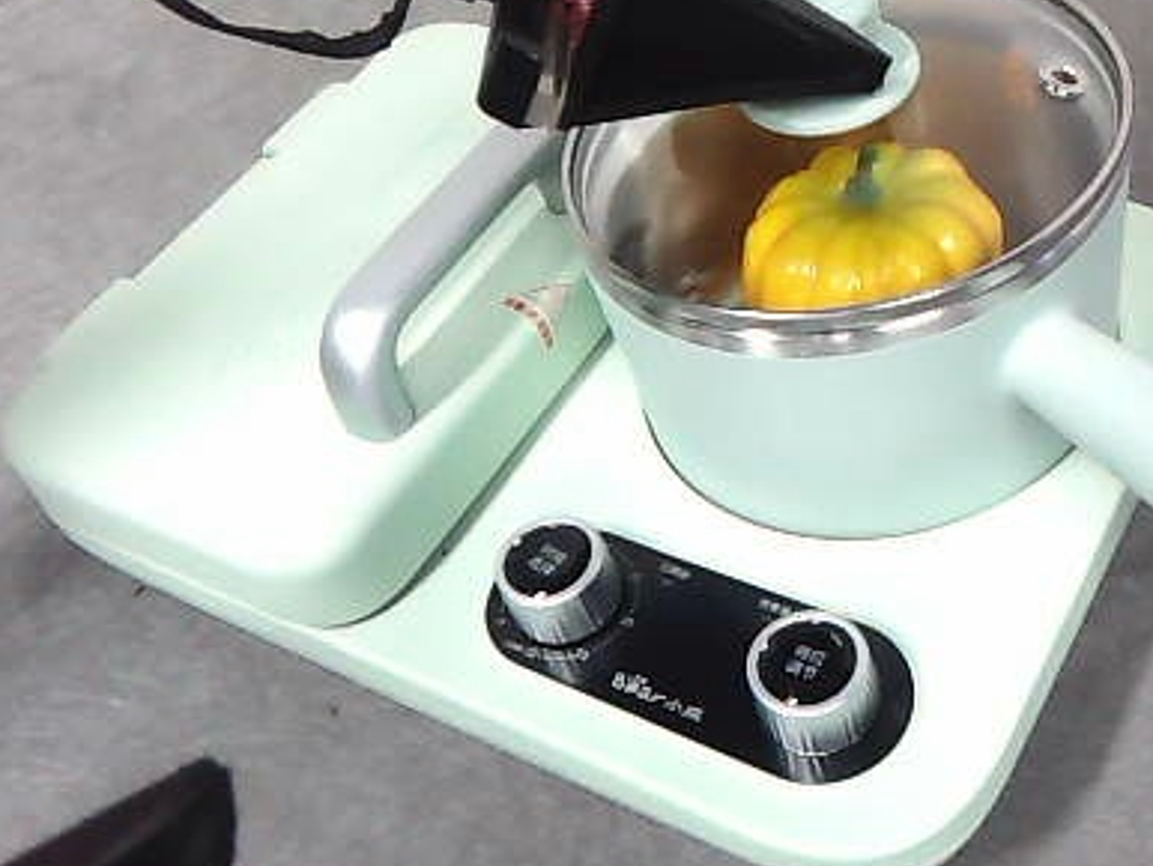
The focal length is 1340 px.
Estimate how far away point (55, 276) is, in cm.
65.8
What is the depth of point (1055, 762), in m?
0.40
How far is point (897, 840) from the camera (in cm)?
33.5
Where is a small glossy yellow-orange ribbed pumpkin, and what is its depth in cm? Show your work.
Position in the image: (888, 219)
Edges: (746, 240), (994, 204)
Size in the image = √((994 - 746)² + (240 - 204)²) = 251 px
True size ≈ 7.5 cm
Distance from the camera = focal length × true size / size in the image = 1340 × 7.5 / 251 = 40.0 cm
